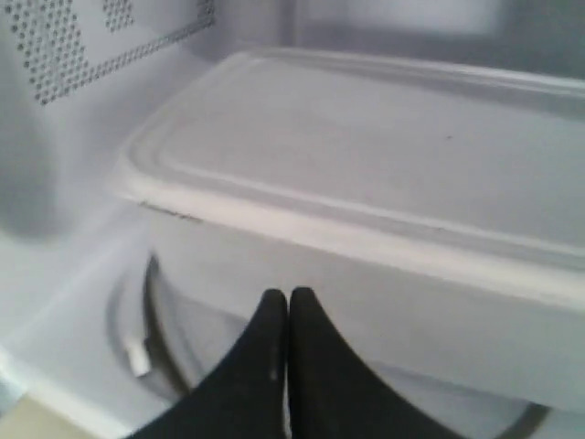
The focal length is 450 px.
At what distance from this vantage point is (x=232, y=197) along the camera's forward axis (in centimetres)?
14.4

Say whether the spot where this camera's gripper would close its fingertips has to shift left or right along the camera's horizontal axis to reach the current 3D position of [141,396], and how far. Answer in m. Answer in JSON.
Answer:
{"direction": "left", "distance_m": 0.054}

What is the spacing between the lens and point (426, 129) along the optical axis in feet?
0.577

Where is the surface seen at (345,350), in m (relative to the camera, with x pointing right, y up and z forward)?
(0.010, -0.028, 0.085)

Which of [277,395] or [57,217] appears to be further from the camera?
[57,217]

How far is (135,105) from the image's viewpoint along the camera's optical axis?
0.238 meters

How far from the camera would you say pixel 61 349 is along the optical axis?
179 millimetres

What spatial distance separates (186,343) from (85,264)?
67 millimetres

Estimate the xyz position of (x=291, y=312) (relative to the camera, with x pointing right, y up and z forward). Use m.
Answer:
(0.000, -0.025, 0.101)

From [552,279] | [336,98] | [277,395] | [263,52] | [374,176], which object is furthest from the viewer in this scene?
[263,52]

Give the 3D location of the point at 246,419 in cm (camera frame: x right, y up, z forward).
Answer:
(-0.6, -3.0, 6.3)

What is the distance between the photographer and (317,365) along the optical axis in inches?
3.15

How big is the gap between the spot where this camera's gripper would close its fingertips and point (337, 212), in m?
0.036

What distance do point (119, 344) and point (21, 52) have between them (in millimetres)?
118

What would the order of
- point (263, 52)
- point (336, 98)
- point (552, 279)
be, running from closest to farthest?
point (552, 279) → point (336, 98) → point (263, 52)

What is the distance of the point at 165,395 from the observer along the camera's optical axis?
0.165 m

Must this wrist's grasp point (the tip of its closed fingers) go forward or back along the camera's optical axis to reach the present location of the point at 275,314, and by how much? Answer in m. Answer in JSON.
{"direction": "back", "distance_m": 0.021}

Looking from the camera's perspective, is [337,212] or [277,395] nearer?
[277,395]

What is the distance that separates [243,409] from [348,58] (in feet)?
0.657

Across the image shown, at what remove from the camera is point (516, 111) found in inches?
7.41

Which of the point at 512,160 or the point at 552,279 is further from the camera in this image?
the point at 512,160

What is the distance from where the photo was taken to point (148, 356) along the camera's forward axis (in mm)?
176

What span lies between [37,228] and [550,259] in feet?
0.617

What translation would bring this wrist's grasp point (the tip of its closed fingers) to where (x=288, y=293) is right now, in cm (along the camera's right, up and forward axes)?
(0.0, -0.2, 4.4)

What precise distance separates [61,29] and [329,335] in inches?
6.78

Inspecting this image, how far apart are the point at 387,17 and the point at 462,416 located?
0.252 metres

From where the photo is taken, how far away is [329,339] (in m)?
0.089
